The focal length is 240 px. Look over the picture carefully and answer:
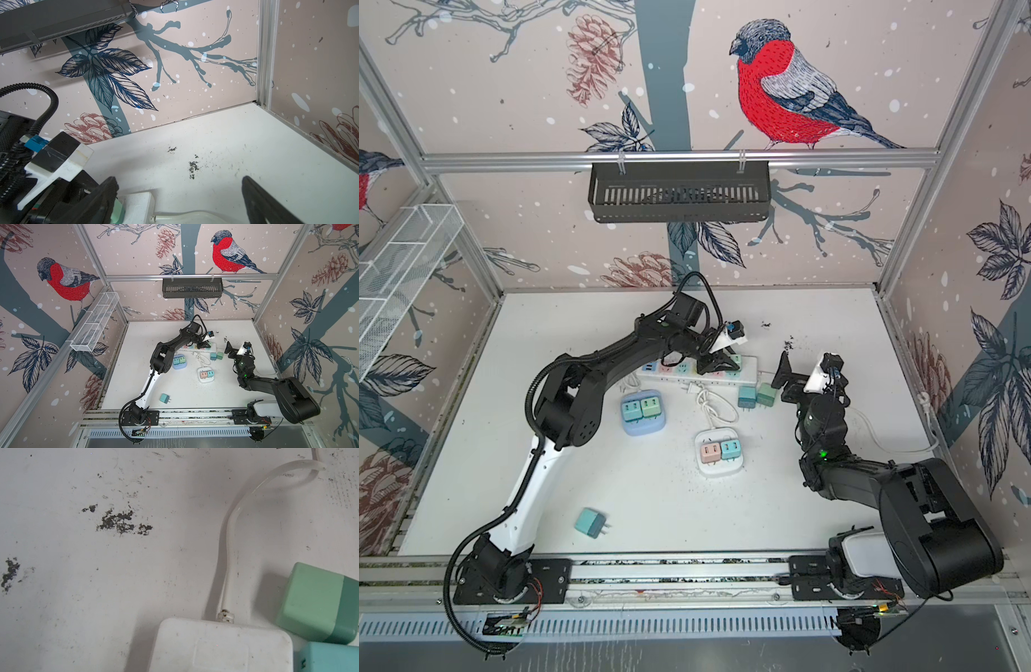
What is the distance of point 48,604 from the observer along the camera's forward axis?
19.2 cm

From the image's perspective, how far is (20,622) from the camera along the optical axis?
0.616 ft

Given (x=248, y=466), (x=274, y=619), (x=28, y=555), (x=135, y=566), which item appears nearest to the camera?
(x=274, y=619)

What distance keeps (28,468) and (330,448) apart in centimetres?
31.1

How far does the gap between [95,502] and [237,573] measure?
0.478 feet

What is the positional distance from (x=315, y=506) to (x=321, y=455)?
7.1 cm

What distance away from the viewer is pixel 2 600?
199 mm

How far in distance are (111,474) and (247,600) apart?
180 millimetres

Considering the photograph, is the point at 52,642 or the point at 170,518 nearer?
the point at 52,642

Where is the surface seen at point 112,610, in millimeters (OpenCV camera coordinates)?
(-47, 35, 182)

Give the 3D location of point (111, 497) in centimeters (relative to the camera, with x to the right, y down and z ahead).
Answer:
(-6.0, -5.2, 24.4)

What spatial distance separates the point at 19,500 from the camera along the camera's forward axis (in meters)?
0.26

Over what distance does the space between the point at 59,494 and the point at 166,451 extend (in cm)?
11.1

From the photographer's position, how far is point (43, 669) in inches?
6.55

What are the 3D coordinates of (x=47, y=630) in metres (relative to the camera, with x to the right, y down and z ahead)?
(-0.089, 0.048, 0.181)

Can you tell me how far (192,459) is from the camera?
0.26m

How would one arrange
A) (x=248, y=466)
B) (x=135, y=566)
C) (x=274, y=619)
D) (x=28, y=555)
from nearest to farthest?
1. (x=274, y=619)
2. (x=135, y=566)
3. (x=28, y=555)
4. (x=248, y=466)

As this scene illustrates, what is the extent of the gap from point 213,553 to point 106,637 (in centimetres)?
9.8

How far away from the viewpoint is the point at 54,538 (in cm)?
22.6

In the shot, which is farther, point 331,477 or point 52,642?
point 331,477

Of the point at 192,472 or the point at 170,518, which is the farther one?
the point at 192,472

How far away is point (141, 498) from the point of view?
0.780ft

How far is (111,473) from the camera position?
0.858 ft
